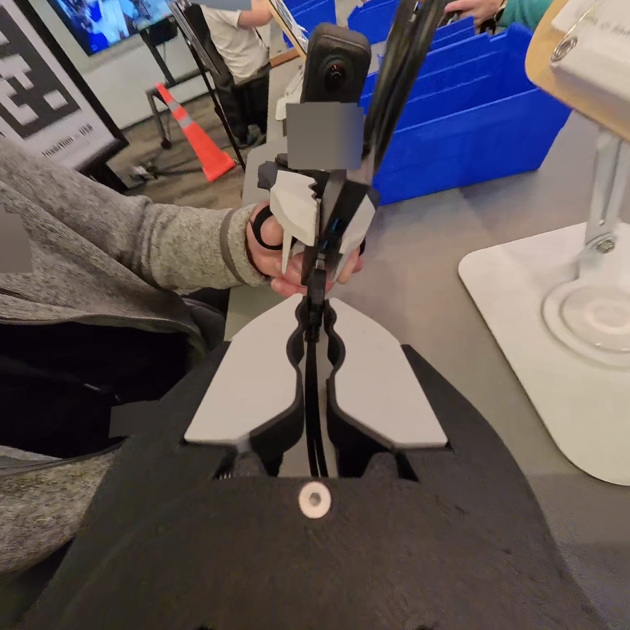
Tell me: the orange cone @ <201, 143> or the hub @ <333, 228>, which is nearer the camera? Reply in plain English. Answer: The hub is the nearer one.
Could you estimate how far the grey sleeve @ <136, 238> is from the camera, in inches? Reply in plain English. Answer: Close to 14.5 in.
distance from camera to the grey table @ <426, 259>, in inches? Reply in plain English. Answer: Around 12.7 in.
